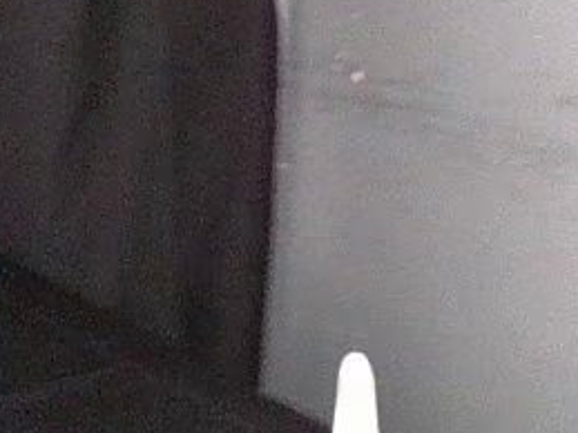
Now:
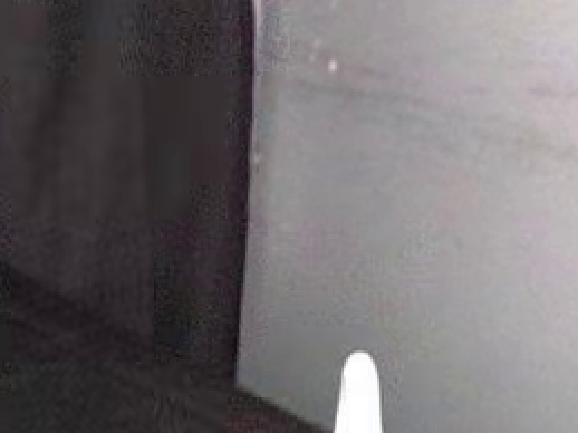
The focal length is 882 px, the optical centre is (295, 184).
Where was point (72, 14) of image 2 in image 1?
[101, 25]
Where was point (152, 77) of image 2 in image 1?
[179, 86]
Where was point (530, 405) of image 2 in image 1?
[551, 411]
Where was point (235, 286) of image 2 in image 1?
[260, 292]
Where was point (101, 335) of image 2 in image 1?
[132, 343]
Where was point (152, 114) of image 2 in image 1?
[179, 123]
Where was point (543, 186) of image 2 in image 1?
[565, 196]
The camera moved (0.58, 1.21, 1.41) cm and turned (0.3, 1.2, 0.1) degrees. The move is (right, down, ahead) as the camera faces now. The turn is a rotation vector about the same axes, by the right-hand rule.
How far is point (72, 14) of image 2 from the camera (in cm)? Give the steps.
Match in image 1: (101, 25)
Lens distortion: small
Corrected for the turn = (101, 25) rotated by (-0.3, -1.2, -0.1) degrees = (81, 29)
Shift in y = 29 - 14 = 15 px
Pixels from centre = 29 - 184 = -155 px
Depth = (focal length * move down - pixels from centre * move ahead) / shift = (882 * 1.21 - (-155) * 1.41) / 15 = (1067.22 - (-218.55)) / 15 = 1285.77 / 15 = 85.7 cm
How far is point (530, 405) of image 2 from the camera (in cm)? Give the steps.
Match in image 1: (551, 411)
Lens distortion: small
Corrected for the turn = (551, 411) rotated by (-0.3, -1.2, -0.1) degrees = (532, 414)
Shift in y = 414 - 405 = 9 px, too small to triangulate
Depth ~ 79.1 cm
